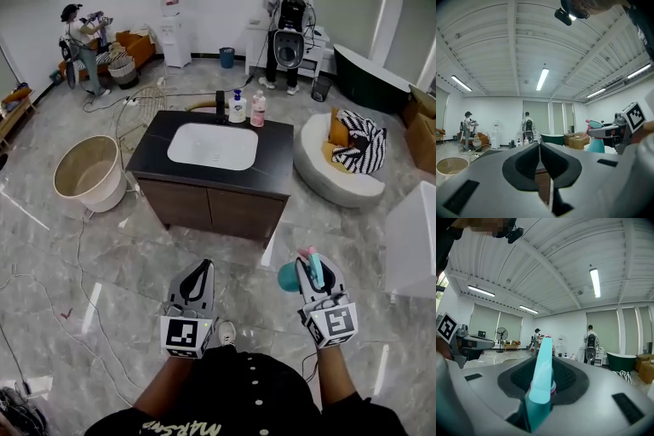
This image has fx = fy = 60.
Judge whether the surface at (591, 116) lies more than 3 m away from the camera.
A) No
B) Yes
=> B
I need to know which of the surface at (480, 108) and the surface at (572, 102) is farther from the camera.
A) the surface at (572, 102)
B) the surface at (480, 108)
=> A
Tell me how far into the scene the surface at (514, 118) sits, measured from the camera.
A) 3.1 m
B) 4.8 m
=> A
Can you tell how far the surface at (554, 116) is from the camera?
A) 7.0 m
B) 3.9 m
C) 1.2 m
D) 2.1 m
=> B
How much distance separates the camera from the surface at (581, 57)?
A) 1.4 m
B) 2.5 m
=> A
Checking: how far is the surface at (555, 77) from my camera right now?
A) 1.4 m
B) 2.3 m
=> B
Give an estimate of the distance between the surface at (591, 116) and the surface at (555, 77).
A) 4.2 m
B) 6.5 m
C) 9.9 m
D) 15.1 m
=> A
